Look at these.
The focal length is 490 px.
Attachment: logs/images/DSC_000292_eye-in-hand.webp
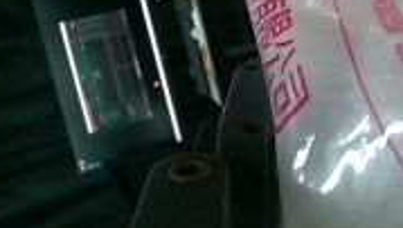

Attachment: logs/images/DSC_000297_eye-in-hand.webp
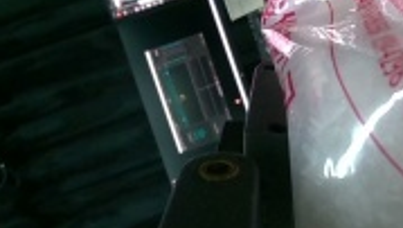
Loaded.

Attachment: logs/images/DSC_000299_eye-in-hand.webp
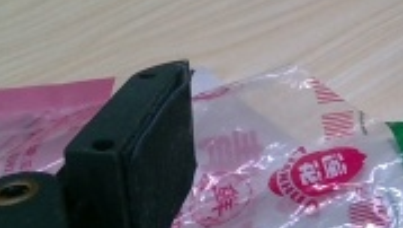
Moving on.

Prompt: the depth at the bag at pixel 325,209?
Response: about 0.14 meters

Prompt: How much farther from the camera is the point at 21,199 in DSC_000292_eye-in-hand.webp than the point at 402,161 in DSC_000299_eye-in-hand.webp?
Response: 2.33 meters

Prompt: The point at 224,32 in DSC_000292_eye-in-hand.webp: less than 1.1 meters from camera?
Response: no

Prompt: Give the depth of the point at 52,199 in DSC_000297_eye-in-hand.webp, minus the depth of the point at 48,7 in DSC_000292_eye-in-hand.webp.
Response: 0.81 meters

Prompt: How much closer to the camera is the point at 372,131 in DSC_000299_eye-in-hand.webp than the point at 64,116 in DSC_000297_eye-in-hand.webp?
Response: 2.36 meters

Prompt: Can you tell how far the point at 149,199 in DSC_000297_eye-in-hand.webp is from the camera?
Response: about 2.52 meters

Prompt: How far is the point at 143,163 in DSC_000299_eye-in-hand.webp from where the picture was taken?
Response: about 0.08 meters

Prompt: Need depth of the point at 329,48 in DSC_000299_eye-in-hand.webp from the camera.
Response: about 0.23 meters

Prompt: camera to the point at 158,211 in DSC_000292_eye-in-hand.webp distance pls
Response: about 0.07 meters

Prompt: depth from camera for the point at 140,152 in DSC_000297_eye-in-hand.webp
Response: about 2.49 meters

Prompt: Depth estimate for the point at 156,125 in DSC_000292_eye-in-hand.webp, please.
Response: about 1.88 meters

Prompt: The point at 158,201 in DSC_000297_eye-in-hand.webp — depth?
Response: about 2.51 meters

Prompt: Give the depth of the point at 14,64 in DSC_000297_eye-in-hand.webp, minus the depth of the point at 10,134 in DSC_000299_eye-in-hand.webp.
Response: 2.32 meters

